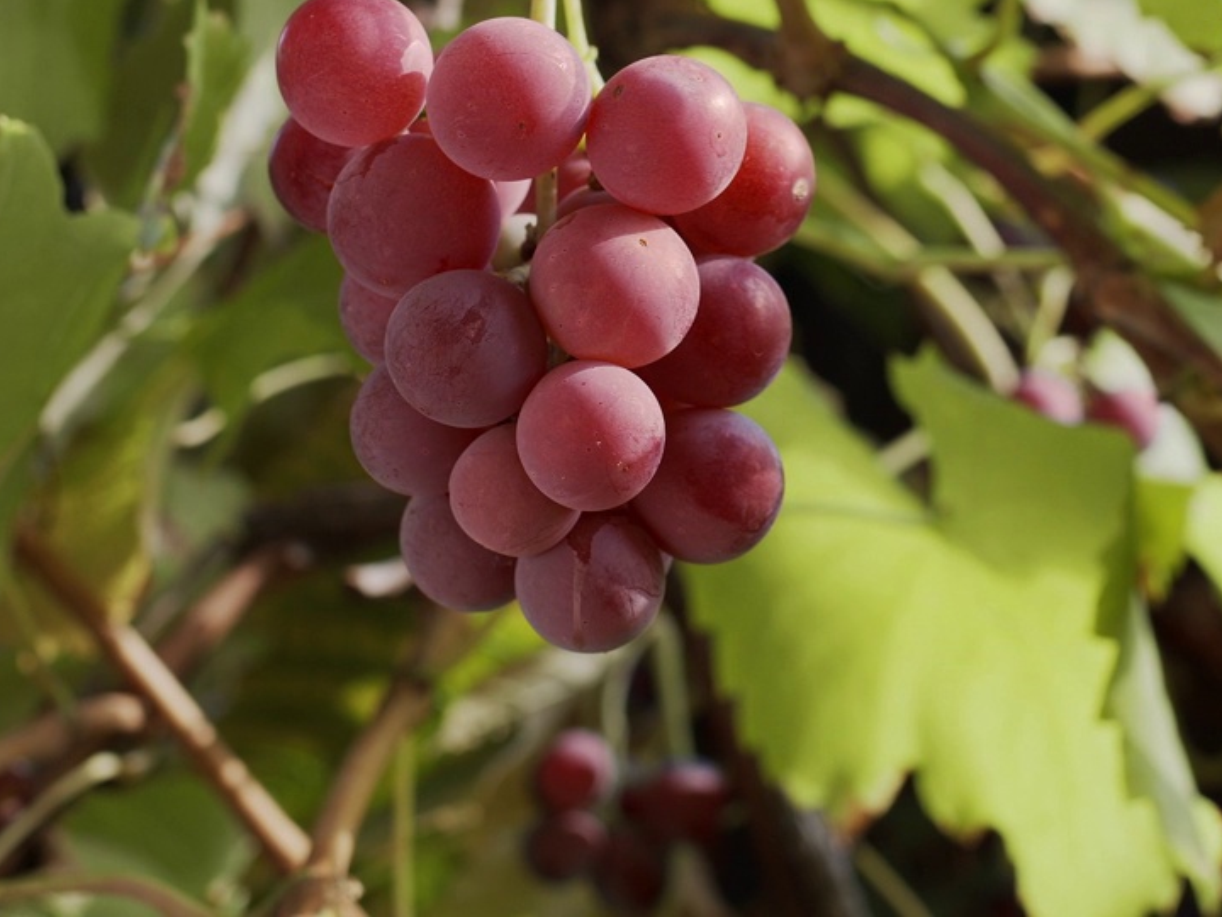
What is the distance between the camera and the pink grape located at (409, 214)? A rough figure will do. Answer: 9 in
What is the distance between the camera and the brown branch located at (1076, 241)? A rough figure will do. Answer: 14 in
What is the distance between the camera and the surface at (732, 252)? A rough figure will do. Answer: 10 in
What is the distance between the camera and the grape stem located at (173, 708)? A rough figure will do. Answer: 14 in
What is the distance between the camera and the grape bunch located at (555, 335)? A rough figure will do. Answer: 9 in
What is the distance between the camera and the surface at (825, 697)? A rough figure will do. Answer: 15 in
